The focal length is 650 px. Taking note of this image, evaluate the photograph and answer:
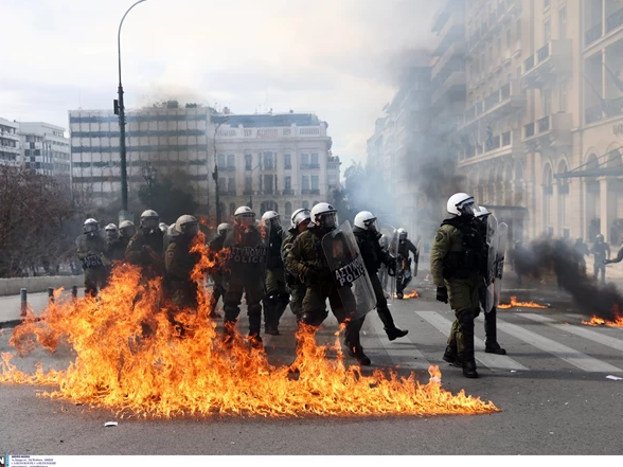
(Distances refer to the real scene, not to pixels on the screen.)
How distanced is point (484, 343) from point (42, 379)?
4876mm

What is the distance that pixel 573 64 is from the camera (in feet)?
63.7

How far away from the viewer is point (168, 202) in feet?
59.9

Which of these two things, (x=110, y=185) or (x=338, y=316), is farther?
(x=110, y=185)

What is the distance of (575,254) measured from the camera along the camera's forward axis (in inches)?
612

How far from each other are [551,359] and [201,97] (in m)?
5.77

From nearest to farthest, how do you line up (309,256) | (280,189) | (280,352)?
(309,256) → (280,352) → (280,189)

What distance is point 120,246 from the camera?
9763 millimetres

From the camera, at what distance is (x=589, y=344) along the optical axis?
7.84 m

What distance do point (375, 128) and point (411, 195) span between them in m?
10.5

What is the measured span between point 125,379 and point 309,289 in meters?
1.87

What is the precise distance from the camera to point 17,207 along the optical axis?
19123 millimetres

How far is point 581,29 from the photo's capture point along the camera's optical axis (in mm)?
18764

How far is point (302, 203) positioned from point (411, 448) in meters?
7.68

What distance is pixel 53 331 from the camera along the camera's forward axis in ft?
25.7

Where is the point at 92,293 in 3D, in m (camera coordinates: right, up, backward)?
(-3.35, -0.92, -10.01)

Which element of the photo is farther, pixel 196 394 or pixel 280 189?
pixel 280 189

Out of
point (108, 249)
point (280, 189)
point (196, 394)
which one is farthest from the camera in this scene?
point (280, 189)

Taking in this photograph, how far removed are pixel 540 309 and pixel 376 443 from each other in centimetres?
878

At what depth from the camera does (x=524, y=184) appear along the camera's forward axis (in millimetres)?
24158

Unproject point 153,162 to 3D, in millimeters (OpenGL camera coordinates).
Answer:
(-3837, 1720, -15841)

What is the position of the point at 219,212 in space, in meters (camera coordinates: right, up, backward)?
(-2.28, 0.53, -16.25)

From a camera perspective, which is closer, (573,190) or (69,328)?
(69,328)
